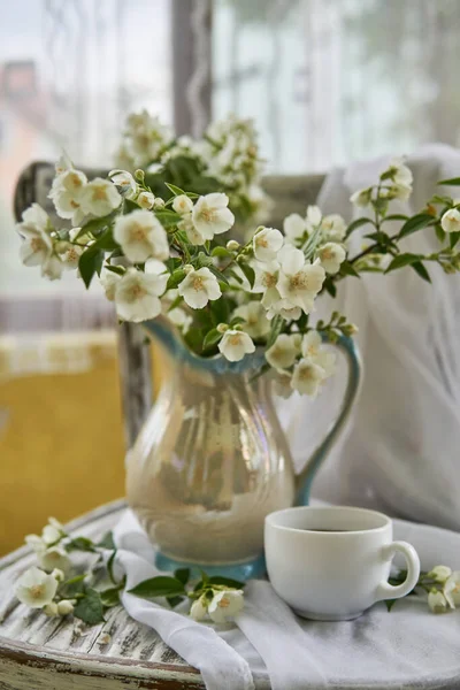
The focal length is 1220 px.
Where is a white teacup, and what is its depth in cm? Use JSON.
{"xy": [334, 560], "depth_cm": 80.7}
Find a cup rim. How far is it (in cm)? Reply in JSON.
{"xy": [328, 510], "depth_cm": 87.5}
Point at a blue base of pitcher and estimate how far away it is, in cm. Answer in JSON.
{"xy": [219, 569], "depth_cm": 89.6}
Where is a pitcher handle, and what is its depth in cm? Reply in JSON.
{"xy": [337, 422], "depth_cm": 92.6}
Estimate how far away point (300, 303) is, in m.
0.782
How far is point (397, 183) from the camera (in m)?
0.901
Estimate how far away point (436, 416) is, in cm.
103.5
